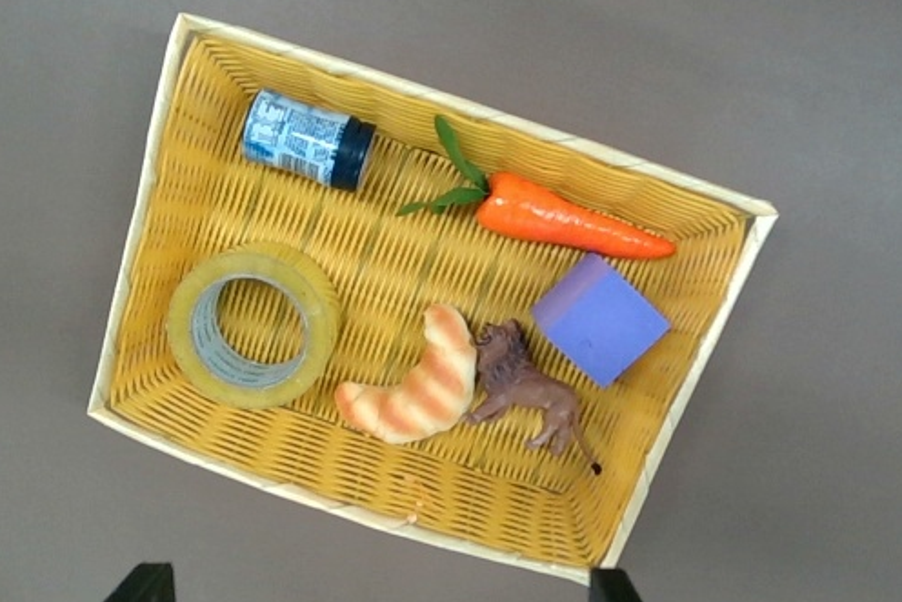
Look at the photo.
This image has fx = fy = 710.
(1) After mirroring the image left-to-right, would the tape sit to the left or right of the striped croissant toy?
Solution: Right
(2) Suppose someone rolled the striped croissant toy directly at the tape. Would it head toward the left or right of the photo?
Solution: Left
